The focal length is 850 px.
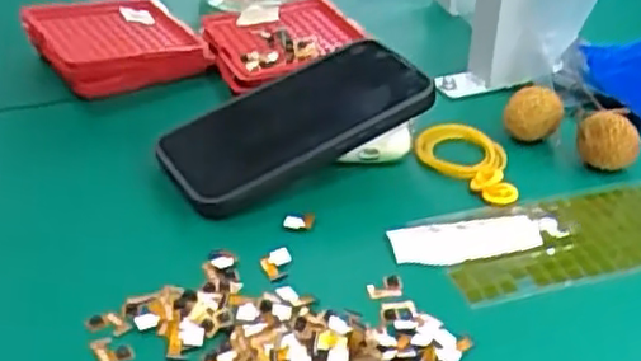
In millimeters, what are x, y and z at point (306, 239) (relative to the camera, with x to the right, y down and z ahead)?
(-7, 31, 453)

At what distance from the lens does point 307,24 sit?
64.9 centimetres

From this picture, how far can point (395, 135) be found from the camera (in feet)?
1.65

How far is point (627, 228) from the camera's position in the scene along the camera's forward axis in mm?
485

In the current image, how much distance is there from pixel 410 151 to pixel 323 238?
100 millimetres

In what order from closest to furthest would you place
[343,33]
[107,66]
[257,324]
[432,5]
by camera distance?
[257,324]
[107,66]
[343,33]
[432,5]

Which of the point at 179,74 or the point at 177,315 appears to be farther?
the point at 179,74

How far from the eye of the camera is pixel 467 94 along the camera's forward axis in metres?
0.61

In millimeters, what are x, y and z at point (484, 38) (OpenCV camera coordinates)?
(112, -97, 580)

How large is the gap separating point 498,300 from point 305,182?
12.7 cm

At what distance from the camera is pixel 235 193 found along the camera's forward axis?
17.72 inches

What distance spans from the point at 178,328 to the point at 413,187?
0.18 meters

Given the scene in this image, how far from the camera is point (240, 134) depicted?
1.623 feet

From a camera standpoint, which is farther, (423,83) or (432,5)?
(432,5)

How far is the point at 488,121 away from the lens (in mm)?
645

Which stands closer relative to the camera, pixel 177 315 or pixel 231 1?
pixel 177 315

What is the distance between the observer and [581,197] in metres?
0.49

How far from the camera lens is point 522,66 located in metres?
0.60

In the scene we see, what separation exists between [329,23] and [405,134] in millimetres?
171

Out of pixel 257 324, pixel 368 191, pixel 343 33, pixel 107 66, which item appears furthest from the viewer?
pixel 343 33

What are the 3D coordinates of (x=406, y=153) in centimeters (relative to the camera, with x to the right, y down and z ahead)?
(5.3, -1.7, 52.0)

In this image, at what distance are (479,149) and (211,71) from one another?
0.19 meters
